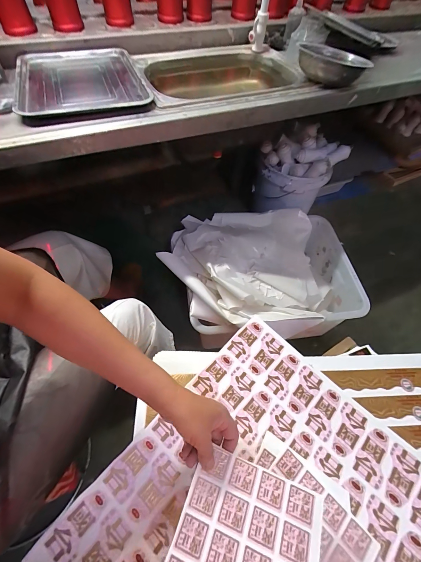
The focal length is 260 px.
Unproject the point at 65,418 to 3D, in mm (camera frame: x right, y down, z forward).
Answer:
(-211, 199, 392)

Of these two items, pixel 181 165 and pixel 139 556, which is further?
pixel 181 165

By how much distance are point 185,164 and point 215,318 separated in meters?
0.935

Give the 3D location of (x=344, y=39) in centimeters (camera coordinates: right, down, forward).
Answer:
(46.3, -83.4, 89.0)

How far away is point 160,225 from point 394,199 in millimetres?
1298

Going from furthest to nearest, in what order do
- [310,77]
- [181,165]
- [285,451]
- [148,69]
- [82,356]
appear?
[181,165] → [148,69] → [310,77] → [285,451] → [82,356]

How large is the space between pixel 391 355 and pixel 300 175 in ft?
2.446

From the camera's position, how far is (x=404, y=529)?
394 millimetres

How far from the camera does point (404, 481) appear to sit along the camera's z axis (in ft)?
1.395

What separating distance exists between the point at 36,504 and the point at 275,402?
15.06 inches

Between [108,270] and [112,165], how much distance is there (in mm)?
787

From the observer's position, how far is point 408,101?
58.70 inches

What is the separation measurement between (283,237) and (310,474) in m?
0.742

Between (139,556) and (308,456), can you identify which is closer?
(139,556)

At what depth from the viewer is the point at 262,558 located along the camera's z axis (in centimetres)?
32.0

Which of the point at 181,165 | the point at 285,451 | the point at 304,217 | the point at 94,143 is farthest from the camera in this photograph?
the point at 181,165

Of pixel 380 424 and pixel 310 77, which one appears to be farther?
pixel 310 77

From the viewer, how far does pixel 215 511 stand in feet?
1.131

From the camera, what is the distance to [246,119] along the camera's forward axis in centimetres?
62.1

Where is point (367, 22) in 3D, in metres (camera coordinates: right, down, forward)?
(0.603, -0.992, 0.987)

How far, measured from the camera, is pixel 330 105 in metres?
0.669

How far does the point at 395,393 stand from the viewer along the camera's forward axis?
501 mm

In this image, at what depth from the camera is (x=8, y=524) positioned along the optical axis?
1.078 feet
